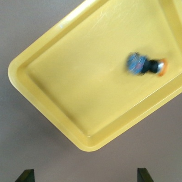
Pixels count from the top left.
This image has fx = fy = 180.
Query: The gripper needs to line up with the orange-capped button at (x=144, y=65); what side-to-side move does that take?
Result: right: 10.9 cm
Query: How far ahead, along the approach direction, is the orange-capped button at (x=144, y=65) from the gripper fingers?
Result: 21.3 cm
